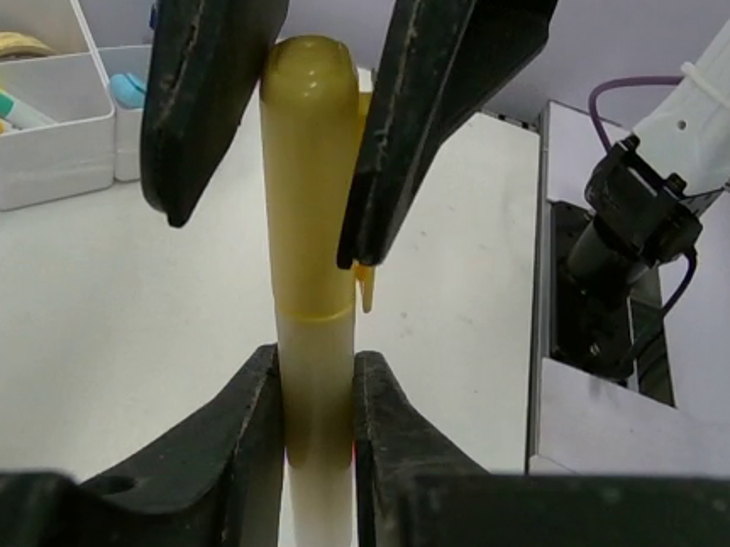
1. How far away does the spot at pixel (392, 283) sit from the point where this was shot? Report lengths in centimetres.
roughly 54.4 cm
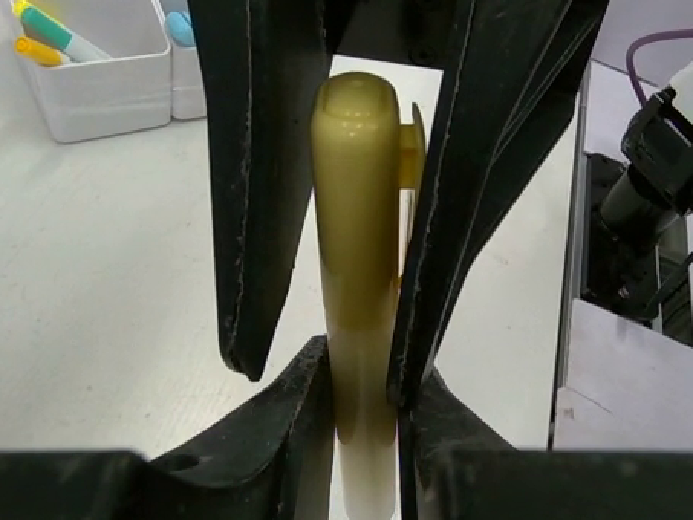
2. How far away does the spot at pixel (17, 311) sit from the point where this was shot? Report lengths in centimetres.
roughly 39.0 cm
